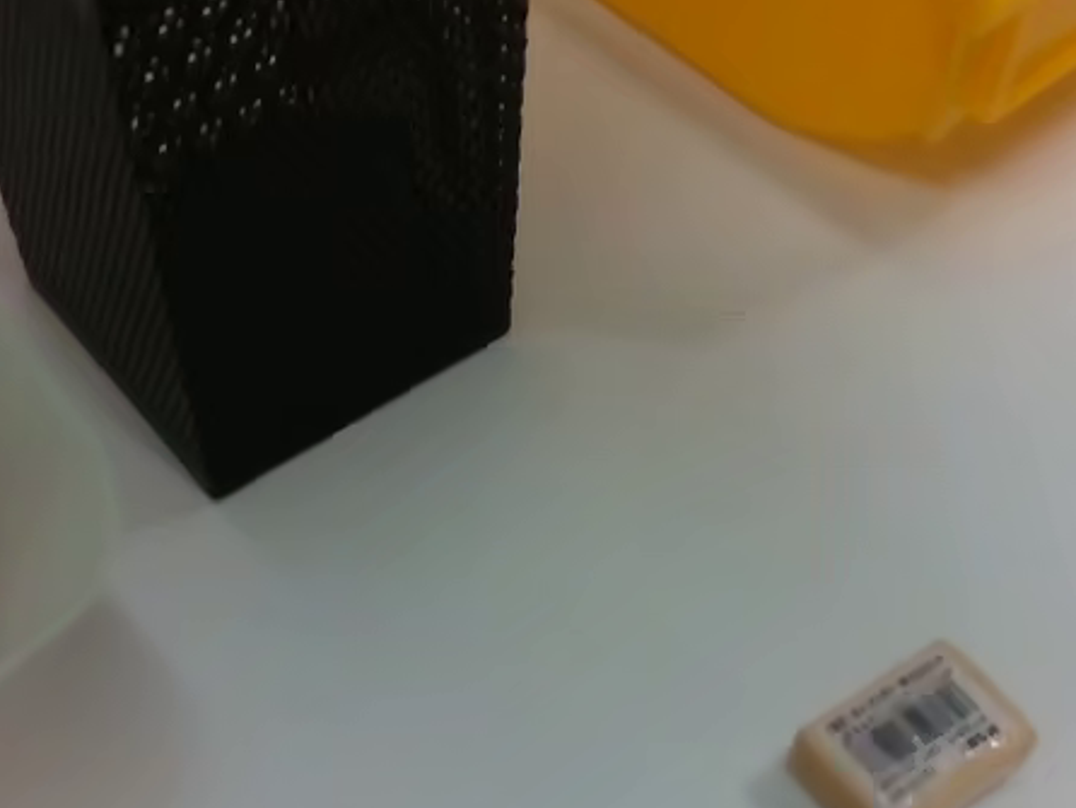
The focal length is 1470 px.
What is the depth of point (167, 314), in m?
0.241
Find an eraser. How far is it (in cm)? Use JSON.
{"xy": [915, 744], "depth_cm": 23.9}
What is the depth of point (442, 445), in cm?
28.9
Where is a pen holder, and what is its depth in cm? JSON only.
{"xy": [273, 179], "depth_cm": 23.1}
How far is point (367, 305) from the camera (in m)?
0.268
